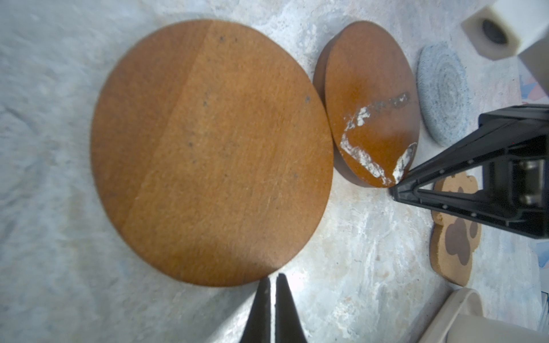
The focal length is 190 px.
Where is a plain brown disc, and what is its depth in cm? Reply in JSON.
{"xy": [210, 152], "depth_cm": 8.0}
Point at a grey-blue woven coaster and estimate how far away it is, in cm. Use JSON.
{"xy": [443, 92], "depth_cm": 19.7}
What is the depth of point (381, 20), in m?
0.160
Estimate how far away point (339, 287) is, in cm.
12.8
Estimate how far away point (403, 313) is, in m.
0.164
